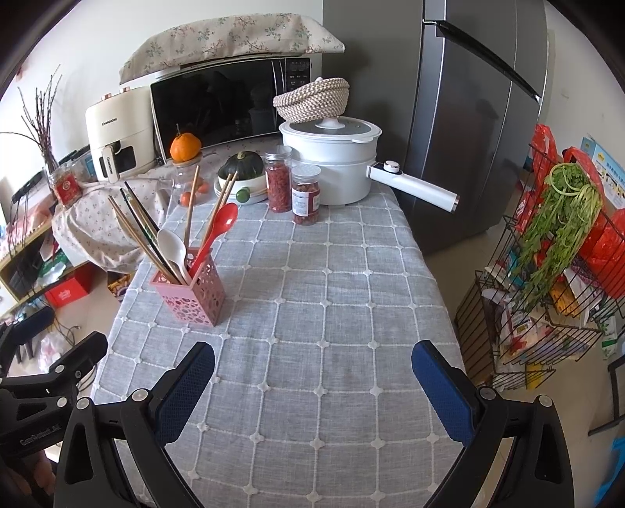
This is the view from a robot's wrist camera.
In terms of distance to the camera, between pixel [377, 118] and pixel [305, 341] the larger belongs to pixel [377, 118].
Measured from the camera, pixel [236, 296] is 38.3 cm away.
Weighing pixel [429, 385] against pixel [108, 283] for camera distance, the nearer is pixel [429, 385].
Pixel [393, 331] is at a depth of 33.8 cm.
